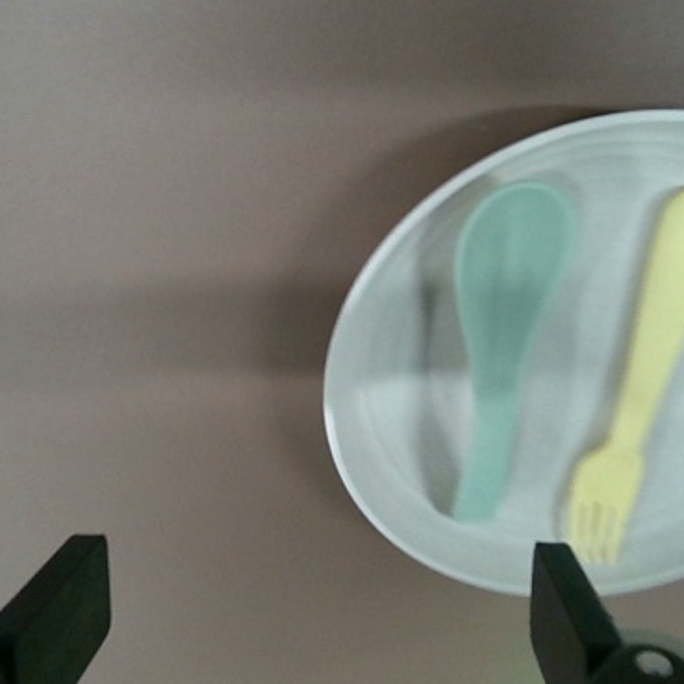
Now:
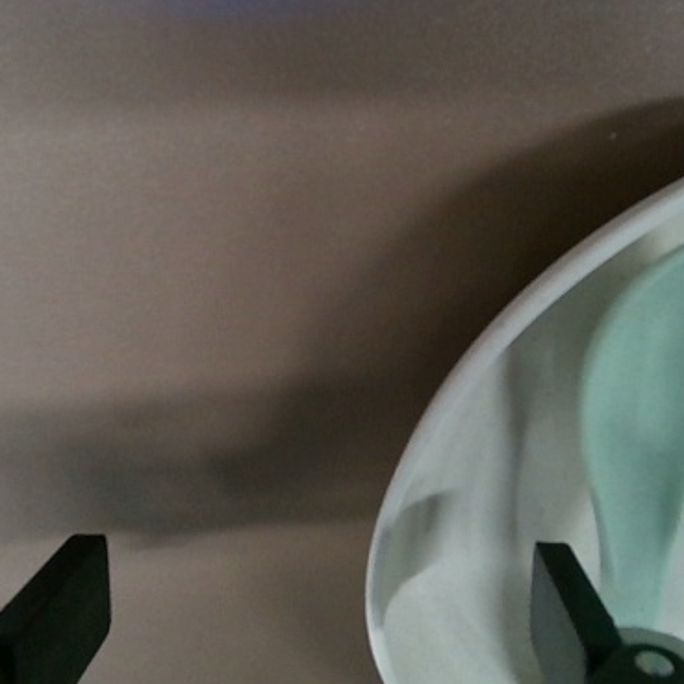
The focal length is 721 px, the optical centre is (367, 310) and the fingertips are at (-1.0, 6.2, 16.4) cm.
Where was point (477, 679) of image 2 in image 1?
[402, 487]
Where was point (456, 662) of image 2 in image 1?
[387, 471]
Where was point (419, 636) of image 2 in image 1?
[360, 446]
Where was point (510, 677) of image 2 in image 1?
[425, 490]
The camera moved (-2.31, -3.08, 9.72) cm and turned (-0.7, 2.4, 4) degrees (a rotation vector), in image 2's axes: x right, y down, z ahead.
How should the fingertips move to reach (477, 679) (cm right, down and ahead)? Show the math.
Match in image 1: (402, 487)
Lens distortion: small
With the camera's turn undone = (402, 487) rotated by (0.7, -2.4, -4) degrees = (384, 476)
Shift in y = 476 - 679 = -203 px
Pixels from centre = 476 - 310 = 166 px
Depth = (focal length × move down - pixels from centre × move ahead) / shift = (721 × (-3.08) - 166 × 9.72) / (-203) = (-2220.68 - 1613.52) / (-203) = -3834.2 / (-203) = 18.9 cm
Right of the camera = (x - centre x) × depth / focal length = (477 - 367) × 18.9 / 721 = 2.9 cm
Down from the camera = (y - centre y) × depth / focal length = (679 - 310) × 18.9 / 721 = 9.7 cm
From the fingertips = (right, down, depth) - fingertips = (2.9, 9.7, 18.9) - (-1.0, 6.2, 16.4) = (3.9, 3.5, 2.5) cm
Between the fingers? no
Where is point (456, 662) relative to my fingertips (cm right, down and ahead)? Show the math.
Match in image 1: (387, 471)
Lens distortion: small
With the camera's turn undone = (387, 471) rotated by (0.7, -2.4, -4) degrees = (368, 461)
Shift in y = 461 - 662 = -201 px
Pixels from centre = 461 - 310 = 151 px
Depth = (focal length × move down - pixels from centre × move ahead) / shift = (721 × (-3.08) - 151 × 9.72) / (-201) = (-2220.68 - 1467.72) / (-201) = -3688.4 / (-201) = 18.4 cm
Right of the camera = (x - centre x) × depth / focal length = (456 - 367) × 18.4 / 721 = 2.3 cm
Down from the camera = (y - centre y) × depth / focal length = (662 - 310) × 18.4 / 721 = 9.0 cm
From the fingertips = (right, down, depth) - fingertips = (2.3, 9.0, 18.4) - (-1.0, 6.2, 16.4) = (3.3, 2.8, 2.0) cm
Between the fingers? no
